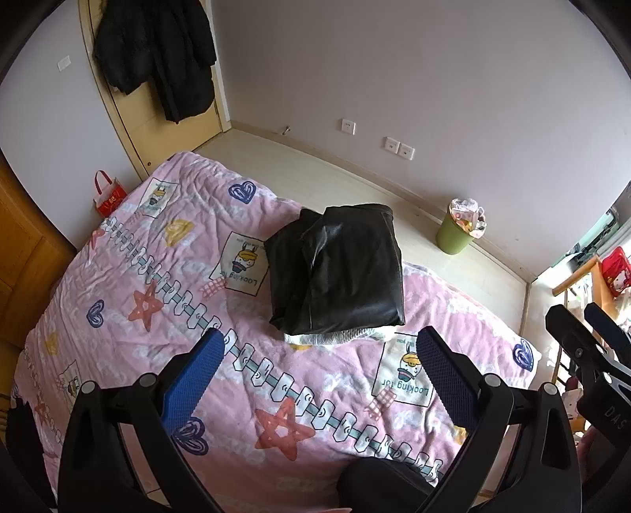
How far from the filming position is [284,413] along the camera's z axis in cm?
52.1

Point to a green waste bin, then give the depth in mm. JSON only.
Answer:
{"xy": [456, 236], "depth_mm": 1171}

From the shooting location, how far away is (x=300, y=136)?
1.653 metres

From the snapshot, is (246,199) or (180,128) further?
(180,128)

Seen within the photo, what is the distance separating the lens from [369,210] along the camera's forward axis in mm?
706

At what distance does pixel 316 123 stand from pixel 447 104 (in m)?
0.891

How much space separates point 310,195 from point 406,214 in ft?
2.058

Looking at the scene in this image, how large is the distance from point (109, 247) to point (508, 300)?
2.158 m

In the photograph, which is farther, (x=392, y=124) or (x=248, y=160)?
(x=248, y=160)

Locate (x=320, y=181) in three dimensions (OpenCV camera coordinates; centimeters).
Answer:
(2.3, -55.8, 158.6)

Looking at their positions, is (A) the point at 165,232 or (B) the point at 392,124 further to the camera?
(B) the point at 392,124

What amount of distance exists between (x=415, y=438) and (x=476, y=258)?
1239 millimetres

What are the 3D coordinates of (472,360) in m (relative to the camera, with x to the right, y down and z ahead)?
(0.458, 0.284, 0.570)

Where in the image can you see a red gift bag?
(109,194)

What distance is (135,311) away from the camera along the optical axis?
25.13 inches

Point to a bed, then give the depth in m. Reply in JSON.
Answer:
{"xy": [117, 284], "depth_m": 0.676}

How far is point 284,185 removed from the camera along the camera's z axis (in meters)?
1.563

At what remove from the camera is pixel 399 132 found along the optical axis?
118.0cm

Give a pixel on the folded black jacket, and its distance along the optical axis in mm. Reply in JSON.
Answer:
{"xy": [338, 272], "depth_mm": 569}

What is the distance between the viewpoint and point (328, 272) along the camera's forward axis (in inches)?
22.49

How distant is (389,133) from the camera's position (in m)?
1.224
